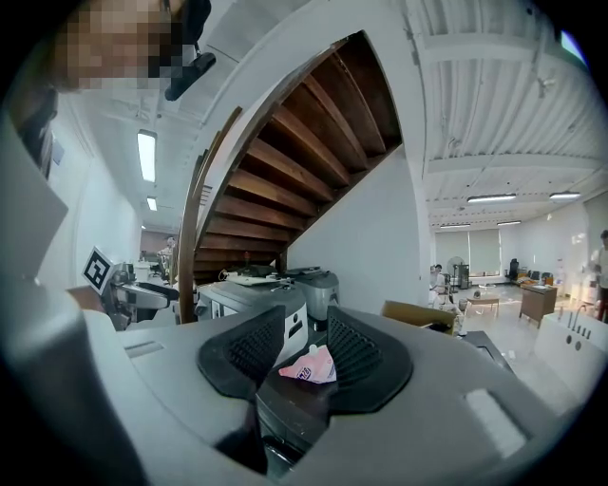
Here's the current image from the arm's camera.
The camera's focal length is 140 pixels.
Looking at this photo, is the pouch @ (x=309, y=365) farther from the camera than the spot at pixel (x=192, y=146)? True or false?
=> false
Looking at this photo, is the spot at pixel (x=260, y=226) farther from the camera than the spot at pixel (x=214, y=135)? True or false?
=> true
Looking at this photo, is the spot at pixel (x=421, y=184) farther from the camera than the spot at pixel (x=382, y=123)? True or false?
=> true
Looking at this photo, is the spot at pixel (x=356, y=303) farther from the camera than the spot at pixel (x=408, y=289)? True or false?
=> true
